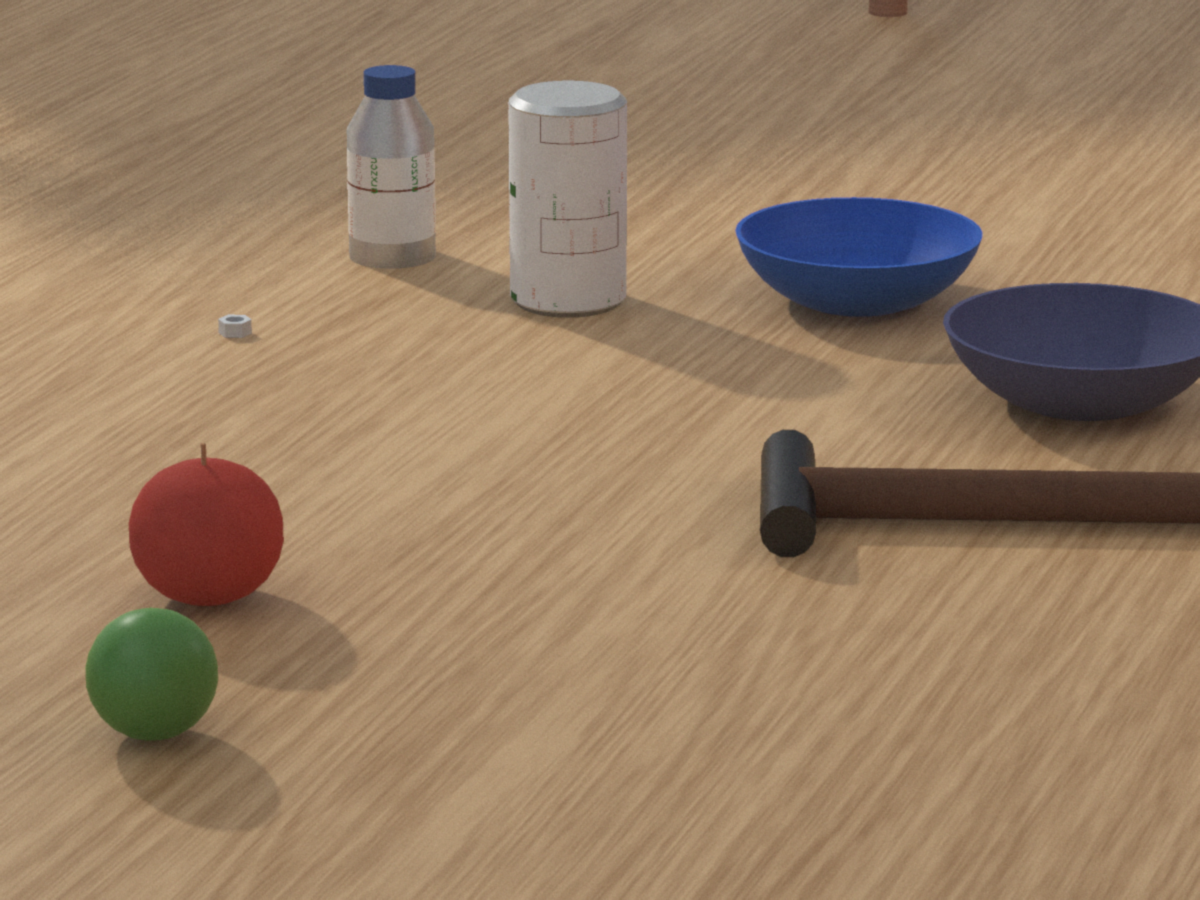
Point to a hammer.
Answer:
[953,494]

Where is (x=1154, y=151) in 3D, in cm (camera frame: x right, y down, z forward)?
(35.5, -19.1, 268.6)

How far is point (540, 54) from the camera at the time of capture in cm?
292.3

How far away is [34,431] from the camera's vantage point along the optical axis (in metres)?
2.18

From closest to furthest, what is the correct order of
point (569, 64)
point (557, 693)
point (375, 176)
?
point (557, 693) < point (375, 176) < point (569, 64)

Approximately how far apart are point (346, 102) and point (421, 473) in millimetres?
731

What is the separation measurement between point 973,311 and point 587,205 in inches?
9.12

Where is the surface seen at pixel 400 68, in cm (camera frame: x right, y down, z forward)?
(-11.6, -22.2, 244.0)

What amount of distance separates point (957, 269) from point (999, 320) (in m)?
0.09

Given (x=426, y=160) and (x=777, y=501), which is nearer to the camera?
(x=777, y=501)

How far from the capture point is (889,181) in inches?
103.17

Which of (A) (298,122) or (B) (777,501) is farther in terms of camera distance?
(A) (298,122)

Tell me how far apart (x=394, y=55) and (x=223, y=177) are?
32.3 cm

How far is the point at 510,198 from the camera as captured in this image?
2.36 m

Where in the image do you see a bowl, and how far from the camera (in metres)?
(1079,340), 2.270 metres

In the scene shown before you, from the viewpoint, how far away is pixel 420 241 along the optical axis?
244.8 cm

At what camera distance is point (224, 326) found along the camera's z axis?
232.2 cm

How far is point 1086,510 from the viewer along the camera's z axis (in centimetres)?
203.7

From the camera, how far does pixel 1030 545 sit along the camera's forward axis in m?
2.02
